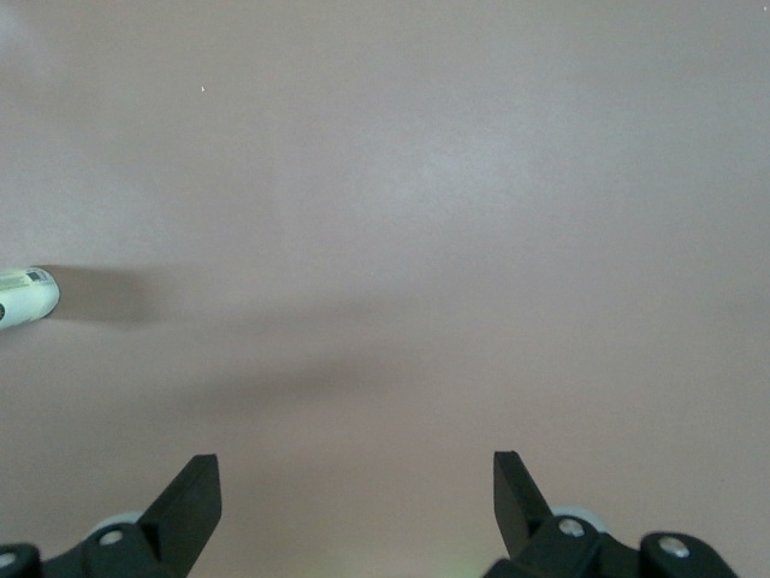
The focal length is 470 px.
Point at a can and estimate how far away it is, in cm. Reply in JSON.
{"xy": [30, 294], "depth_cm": 57.8}
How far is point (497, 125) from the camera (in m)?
0.604
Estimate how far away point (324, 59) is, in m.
0.593
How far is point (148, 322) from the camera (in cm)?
64.3
